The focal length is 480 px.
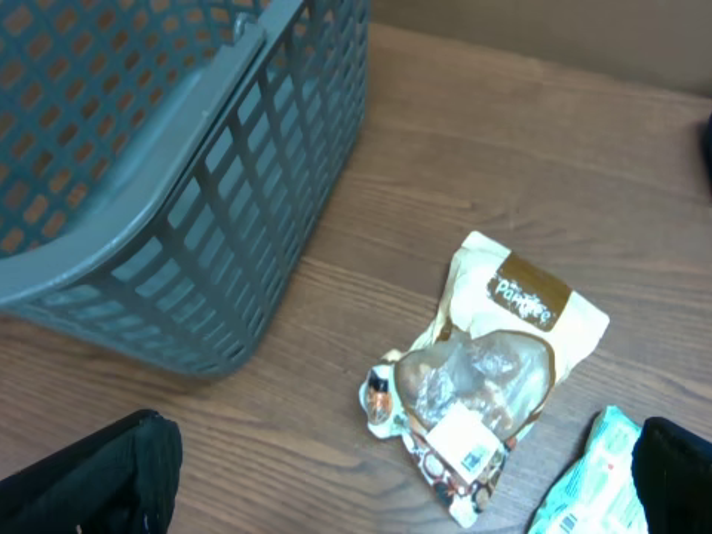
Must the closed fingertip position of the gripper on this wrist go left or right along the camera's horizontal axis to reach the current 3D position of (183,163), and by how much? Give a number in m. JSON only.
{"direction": "left", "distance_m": 0.085}

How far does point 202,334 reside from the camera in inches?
13.02

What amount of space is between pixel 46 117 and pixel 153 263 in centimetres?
31.0

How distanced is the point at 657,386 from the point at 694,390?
0.03 metres

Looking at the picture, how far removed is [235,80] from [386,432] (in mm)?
279

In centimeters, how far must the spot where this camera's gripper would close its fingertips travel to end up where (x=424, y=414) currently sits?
29.8

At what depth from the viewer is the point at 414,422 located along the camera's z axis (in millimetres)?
378

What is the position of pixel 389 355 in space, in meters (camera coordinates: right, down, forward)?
(0.030, 0.077, 0.418)

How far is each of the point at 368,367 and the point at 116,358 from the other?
0.24 meters

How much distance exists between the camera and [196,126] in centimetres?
23.0

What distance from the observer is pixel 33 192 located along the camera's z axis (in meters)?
0.46

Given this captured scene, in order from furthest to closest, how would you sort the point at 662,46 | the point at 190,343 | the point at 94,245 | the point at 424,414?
the point at 662,46 → the point at 424,414 → the point at 190,343 → the point at 94,245

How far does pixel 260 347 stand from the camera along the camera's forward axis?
1.508 ft

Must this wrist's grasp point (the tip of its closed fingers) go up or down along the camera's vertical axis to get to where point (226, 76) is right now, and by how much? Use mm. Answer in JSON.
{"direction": "up", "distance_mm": 129}

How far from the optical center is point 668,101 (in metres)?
0.56

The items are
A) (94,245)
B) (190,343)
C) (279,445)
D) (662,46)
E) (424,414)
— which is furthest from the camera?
(662,46)

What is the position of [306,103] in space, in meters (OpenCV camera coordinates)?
(-0.035, -0.117, 0.351)

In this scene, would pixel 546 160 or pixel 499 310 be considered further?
pixel 546 160

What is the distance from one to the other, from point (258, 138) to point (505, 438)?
0.958 feet

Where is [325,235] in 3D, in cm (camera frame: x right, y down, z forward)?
(-3.1, -3.3, 51.2)

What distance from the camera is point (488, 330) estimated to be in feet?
1.36

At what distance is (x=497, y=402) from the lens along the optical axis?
1.261 feet

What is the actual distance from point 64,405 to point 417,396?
31.8cm

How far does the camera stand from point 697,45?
522 mm

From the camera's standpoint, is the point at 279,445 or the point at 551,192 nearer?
the point at 279,445

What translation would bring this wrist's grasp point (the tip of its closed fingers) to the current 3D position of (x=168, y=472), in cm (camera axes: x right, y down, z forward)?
(-4.6, 0.8, 0.6)

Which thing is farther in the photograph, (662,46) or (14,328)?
(662,46)
